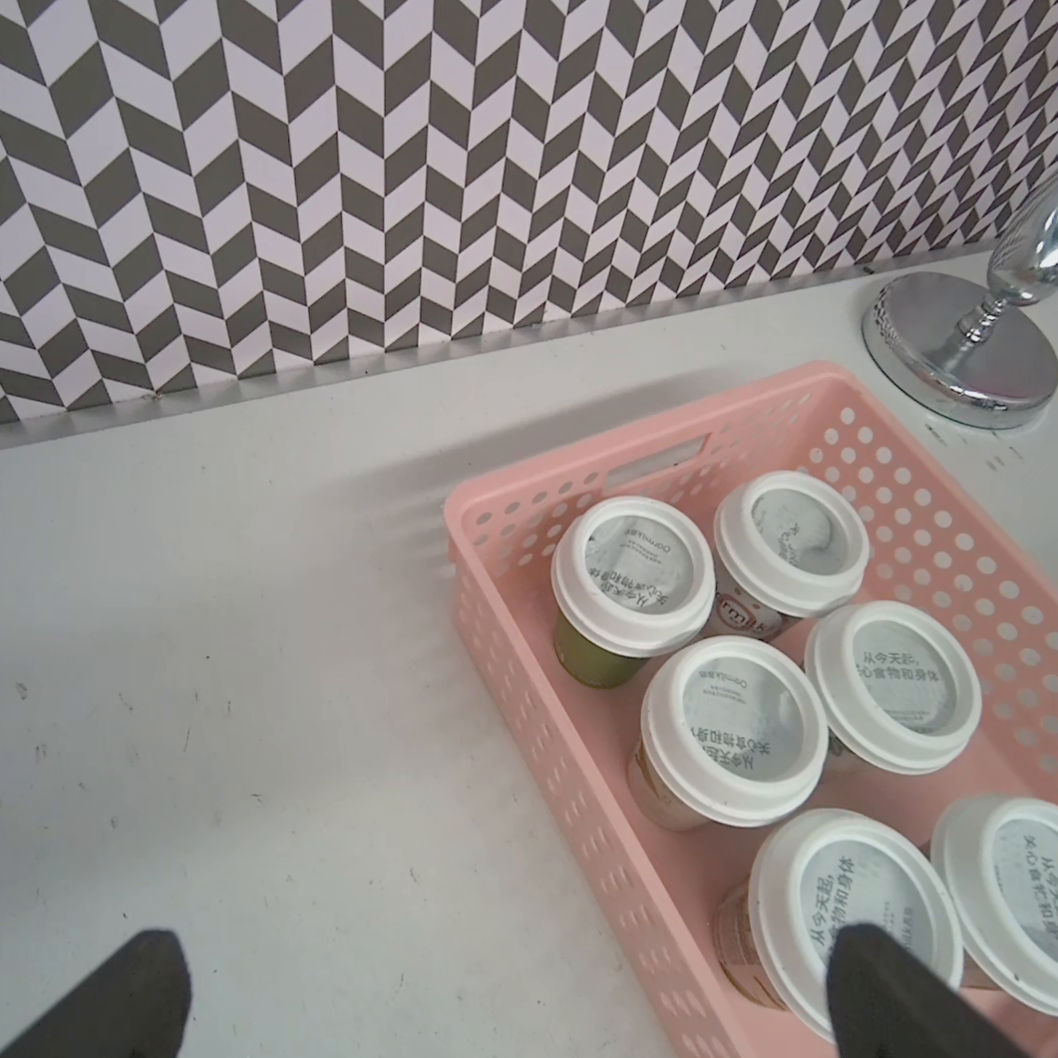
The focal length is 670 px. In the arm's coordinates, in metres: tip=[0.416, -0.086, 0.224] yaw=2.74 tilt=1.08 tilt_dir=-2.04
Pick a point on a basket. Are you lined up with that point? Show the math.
Basket: at (653, 432)
Where the gripper would land if lowered vertically: (402, 1014)
Error right in the picture: about 0.108 m
Error up in the picture: about 0.226 m
Picture right, in the arm's axes = (cos(yaw), sin(yaw)) = (cos(2.74), sin(2.74)) = (-0.920, 0.391)
Picture up, in the arm's axes = (-sin(yaw), cos(yaw)) = (-0.391, -0.920)
Move = error right * picture right + error up * picture up = 0.108 * (-0.920, 0.391) + 0.226 * (-0.391, -0.920) = (-0.188, -0.166) m
Target = tip + move = (0.416, -0.086) + (-0.188, -0.166) = (0.228, -0.252) m
Length of the move = sqrt((-0.188)^2 + (-0.166)^2) = 0.251 m
Lined up (within 0.02 m)? 0.251 >= 0.02, so no
